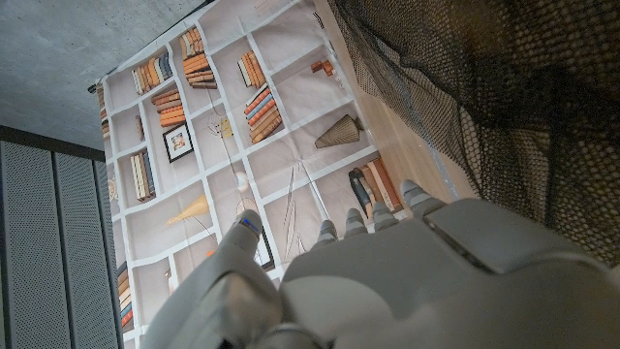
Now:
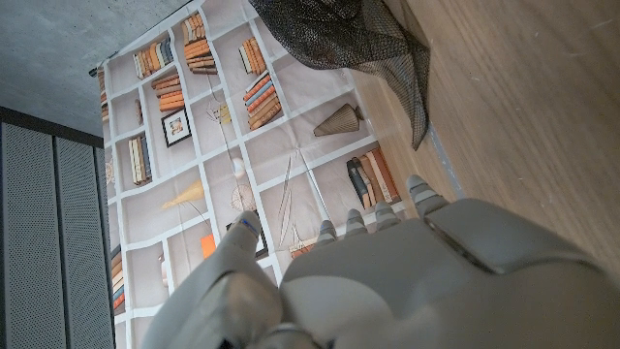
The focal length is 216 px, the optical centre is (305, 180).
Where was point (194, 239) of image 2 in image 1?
[200, 254]
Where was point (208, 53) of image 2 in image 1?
[207, 68]
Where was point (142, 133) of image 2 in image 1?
[144, 149]
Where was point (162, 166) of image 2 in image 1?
[165, 181]
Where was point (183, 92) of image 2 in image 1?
[184, 107]
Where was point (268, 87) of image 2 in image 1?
[268, 100]
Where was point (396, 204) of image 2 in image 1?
[398, 212]
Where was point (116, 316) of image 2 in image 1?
[125, 333]
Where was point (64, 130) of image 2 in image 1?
[63, 145]
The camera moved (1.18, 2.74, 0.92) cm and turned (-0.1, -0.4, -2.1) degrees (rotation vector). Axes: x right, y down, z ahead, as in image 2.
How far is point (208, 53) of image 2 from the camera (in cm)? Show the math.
In image 1: (207, 68)
Lens distortion: small, but non-square pixels can throw off triangulation
Depth ≈ 72.2 cm
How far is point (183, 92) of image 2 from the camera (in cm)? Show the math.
In image 1: (184, 107)
Lens distortion: small, but non-square pixels can throw off triangulation
Depth ≈ 71.4 cm
